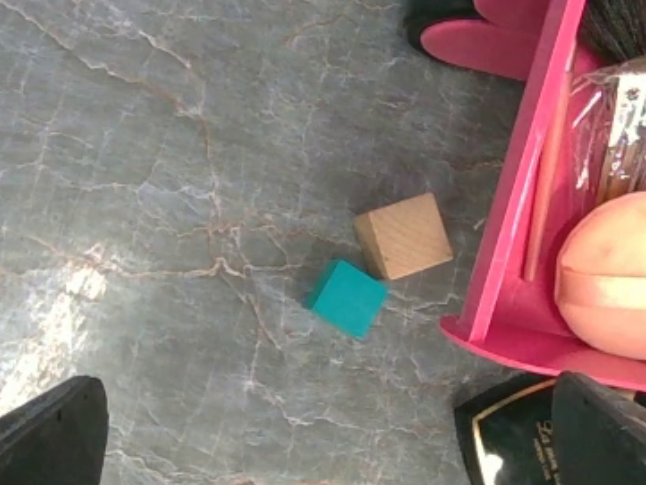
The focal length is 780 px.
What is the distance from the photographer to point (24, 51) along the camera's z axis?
1.069 ft

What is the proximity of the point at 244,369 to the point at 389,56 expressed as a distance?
0.16 meters

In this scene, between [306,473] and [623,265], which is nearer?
[623,265]

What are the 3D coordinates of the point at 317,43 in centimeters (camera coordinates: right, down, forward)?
(-0.2, -8.8, 35.1)

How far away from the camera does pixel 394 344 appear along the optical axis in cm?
34.9

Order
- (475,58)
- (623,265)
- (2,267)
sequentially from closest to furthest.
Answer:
(623,265) → (2,267) → (475,58)

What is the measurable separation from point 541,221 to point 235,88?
0.514 feet

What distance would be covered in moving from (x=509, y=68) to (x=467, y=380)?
14.2 centimetres

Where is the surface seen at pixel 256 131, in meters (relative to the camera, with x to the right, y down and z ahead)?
(-0.029, -0.048, 0.343)

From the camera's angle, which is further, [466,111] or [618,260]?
[466,111]

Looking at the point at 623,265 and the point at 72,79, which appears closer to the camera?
the point at 623,265

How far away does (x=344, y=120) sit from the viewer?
351mm

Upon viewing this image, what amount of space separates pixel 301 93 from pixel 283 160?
0.03m

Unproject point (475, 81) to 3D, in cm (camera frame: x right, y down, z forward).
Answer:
(7.1, -7.5, 36.5)

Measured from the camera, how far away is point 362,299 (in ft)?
1.06

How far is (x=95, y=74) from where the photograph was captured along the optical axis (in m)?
0.33

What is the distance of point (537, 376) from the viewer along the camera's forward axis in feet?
1.14

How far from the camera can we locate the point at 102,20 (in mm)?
333

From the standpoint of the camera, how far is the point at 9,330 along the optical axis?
31.7cm

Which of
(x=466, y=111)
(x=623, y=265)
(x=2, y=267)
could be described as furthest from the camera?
(x=466, y=111)

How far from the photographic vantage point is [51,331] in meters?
0.32

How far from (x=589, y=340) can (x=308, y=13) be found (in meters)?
0.19

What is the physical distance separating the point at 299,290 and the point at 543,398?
4.70 inches
